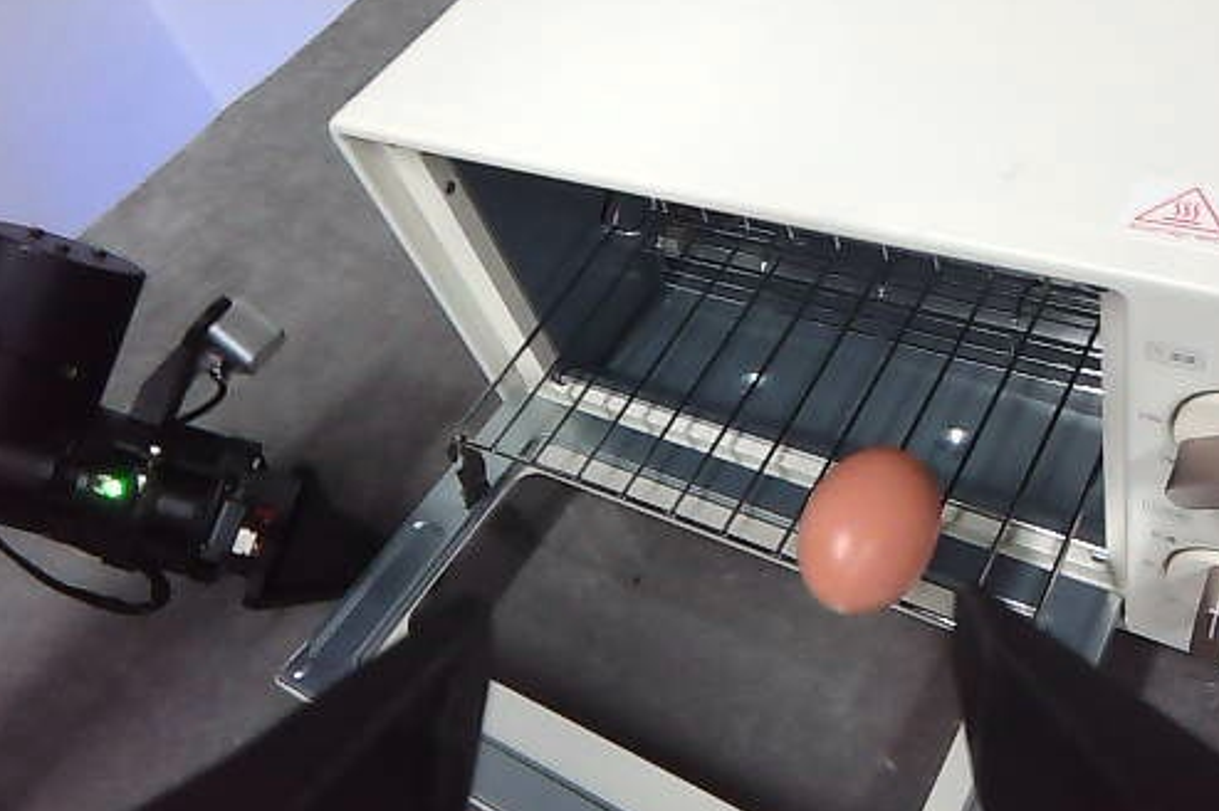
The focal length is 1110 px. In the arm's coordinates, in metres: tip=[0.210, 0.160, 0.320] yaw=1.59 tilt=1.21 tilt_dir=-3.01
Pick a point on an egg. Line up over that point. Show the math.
Egg: at (866, 532)
Going straight down, the gripper lands: below the image
Gap right in the image ≈ -0.008 m
Gap up in the image ≈ 0.158 m
Image right, in the arm's axes = (cos(yaw), sin(yaw)) = (cos(1.59), sin(1.59)) = (-0.019, 1.000)
Image up, in the arm's axes = (-sin(yaw), cos(yaw)) = (-1.000, -0.019)
Move = gap right × image right + gap up × image up = -0.008 × (-0.019, 1.000) + 0.158 × (-1.000, -0.019) = (-0.158, -0.011) m
Target = tip + move = (0.210, 0.160) + (-0.158, -0.011) = (0.052, 0.149) m
Length of the move = √((-0.158)² + (-0.011)²) = 0.158 m
Lined up to begin with (within 0.02 m)? 0.158 ≥ 0.02, so no
